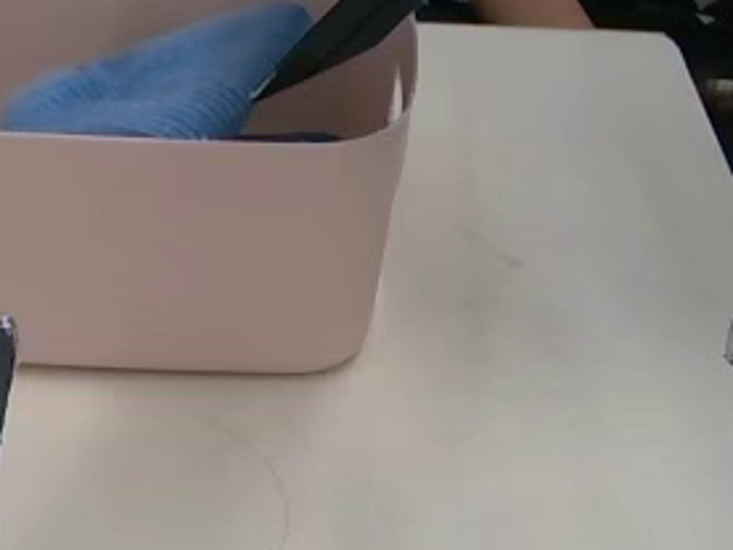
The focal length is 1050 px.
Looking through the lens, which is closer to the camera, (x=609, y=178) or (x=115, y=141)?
(x=115, y=141)

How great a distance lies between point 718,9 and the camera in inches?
37.14

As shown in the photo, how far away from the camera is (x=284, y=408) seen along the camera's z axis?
34.4 centimetres

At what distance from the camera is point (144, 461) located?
1.056 feet

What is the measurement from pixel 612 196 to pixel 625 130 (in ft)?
0.217

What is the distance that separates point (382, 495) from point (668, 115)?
0.985ft

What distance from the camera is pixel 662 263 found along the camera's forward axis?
0.424 m

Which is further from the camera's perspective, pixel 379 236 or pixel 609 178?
pixel 609 178

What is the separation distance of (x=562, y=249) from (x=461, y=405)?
4.18 inches

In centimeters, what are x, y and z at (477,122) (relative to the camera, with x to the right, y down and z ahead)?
(5.4, -7.5, 51.8)

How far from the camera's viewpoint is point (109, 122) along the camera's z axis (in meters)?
0.328

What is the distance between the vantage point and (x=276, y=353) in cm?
34.8

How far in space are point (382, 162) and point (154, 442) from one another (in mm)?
113

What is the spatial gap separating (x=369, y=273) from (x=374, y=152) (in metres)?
0.049

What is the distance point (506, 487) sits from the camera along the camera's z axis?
1.053 ft

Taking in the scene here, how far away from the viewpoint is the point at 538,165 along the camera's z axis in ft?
1.590

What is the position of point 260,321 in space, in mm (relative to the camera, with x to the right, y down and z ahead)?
(-35, 15, 337)

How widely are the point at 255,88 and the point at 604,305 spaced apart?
15.5 cm

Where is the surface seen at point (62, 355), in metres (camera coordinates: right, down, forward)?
(-0.103, 0.027, 0.350)

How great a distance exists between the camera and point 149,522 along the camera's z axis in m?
0.303
